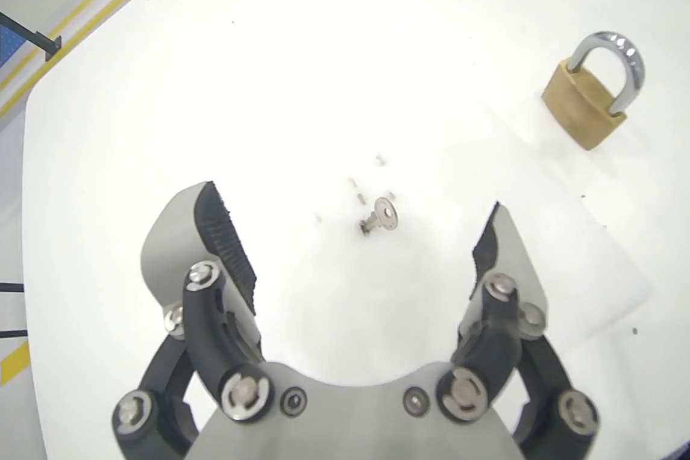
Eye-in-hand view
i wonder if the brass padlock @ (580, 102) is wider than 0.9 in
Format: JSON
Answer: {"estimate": true}
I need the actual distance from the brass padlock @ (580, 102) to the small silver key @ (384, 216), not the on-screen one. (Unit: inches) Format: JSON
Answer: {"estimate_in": 4.9}
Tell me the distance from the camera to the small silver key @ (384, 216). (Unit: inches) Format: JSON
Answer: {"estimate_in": 7.1}
